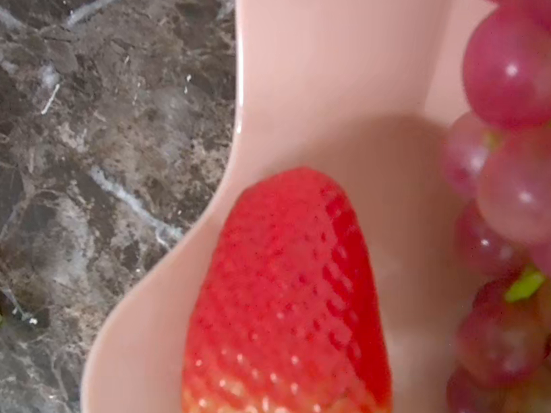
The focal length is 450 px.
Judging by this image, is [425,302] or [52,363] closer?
[425,302]

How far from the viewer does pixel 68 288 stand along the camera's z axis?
17.3 centimetres

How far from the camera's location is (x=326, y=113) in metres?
0.11

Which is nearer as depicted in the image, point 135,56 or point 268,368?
point 268,368

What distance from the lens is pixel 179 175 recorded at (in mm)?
168

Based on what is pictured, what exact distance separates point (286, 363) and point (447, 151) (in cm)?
5.4

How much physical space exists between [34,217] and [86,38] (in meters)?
0.07

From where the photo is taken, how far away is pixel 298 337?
7.1 cm

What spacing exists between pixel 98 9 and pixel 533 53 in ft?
0.54

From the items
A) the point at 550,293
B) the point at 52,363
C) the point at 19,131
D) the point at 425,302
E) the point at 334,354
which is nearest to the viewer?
the point at 334,354

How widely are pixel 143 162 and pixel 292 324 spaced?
0.12 metres

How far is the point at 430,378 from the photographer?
0.388 feet

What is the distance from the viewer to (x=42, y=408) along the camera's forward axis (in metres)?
0.17

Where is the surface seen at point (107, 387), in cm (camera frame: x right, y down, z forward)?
(-3.3, 3.4, 8.6)

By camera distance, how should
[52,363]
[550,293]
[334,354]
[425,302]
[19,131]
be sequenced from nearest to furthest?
[334,354]
[550,293]
[425,302]
[52,363]
[19,131]

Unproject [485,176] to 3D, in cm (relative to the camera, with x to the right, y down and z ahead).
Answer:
(3.8, -0.5, 8.2)

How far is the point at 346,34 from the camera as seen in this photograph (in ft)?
0.34

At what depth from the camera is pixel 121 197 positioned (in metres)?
0.17

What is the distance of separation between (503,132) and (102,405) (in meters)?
0.09

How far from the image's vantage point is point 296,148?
0.11 meters

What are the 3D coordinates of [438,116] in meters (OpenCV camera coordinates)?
(0.042, -0.021, 0.119)

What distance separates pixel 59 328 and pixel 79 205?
4.4 centimetres

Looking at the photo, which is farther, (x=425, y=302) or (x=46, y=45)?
(x=46, y=45)
